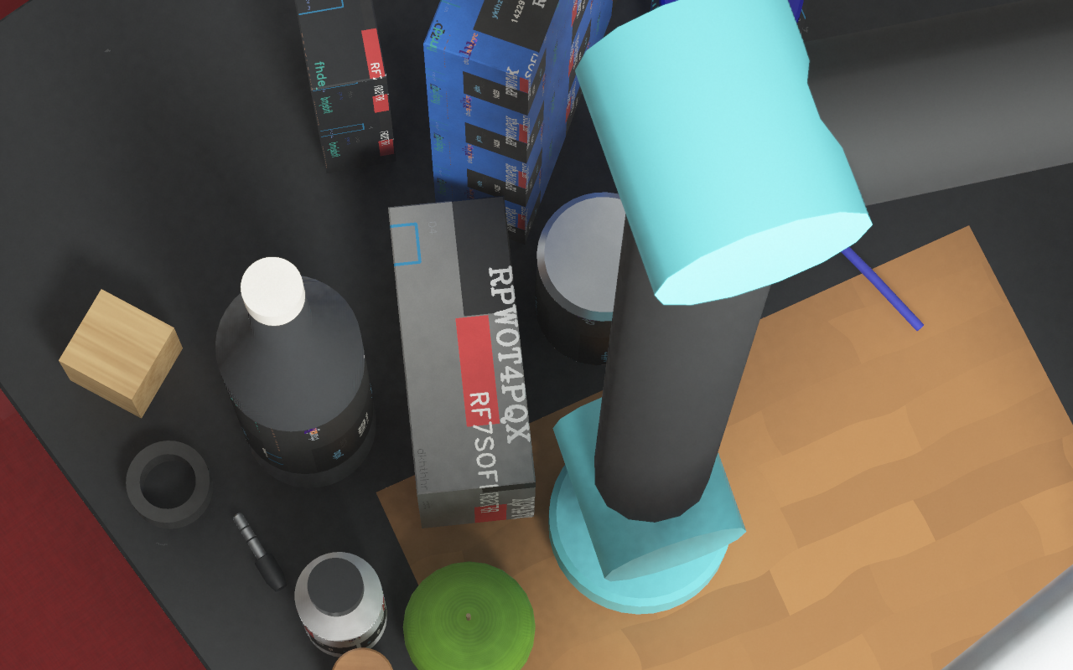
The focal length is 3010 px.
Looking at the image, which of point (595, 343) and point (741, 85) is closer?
point (741, 85)

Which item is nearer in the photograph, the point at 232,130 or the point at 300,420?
the point at 300,420

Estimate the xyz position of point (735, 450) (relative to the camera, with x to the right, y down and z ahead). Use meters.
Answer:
(0.115, 0.067, 1.744)

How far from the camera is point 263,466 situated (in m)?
1.729

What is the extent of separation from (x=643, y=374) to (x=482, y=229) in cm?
41.3

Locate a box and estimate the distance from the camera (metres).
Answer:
[347, 82], 1.638 metres

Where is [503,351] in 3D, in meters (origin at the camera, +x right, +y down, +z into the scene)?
(-0.018, 0.009, 1.654)

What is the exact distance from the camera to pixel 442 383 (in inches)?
64.94

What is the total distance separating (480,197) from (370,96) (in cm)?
9.3

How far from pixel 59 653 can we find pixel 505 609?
95.0cm

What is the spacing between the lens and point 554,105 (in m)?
1.661

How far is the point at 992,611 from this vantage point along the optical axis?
1.723 metres

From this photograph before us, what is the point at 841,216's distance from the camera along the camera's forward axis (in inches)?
39.99

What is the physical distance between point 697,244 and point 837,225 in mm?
53

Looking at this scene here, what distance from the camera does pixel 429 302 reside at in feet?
5.449

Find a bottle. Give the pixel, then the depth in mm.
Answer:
[297, 375], 1530 mm

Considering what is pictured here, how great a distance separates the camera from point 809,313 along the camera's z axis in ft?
5.792

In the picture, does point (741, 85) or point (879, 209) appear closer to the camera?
point (741, 85)

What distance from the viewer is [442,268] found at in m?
1.666
